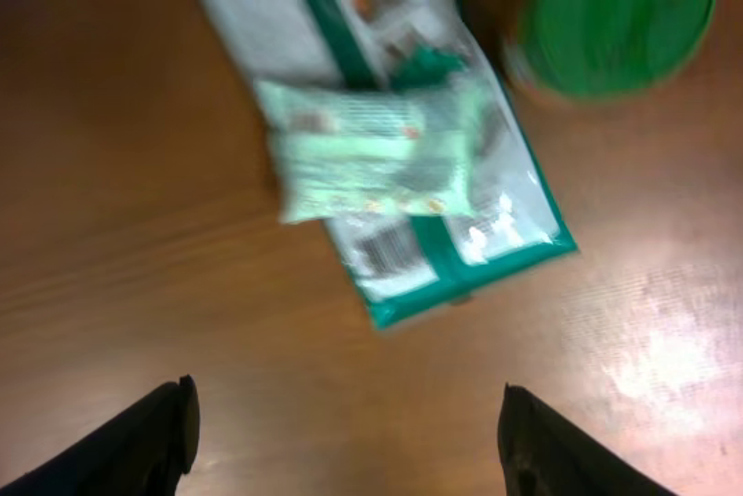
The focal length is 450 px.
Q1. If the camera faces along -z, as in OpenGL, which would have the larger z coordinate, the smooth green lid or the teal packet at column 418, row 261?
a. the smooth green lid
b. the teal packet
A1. a

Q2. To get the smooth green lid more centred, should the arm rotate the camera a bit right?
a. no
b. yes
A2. b

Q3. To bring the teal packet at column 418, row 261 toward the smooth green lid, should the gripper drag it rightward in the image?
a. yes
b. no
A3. a

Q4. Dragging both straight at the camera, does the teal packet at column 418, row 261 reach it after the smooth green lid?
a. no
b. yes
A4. b

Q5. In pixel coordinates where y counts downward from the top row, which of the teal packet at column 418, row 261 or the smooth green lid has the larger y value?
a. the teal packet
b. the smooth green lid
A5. a

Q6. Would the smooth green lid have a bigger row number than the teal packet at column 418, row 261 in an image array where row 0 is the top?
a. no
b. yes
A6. a

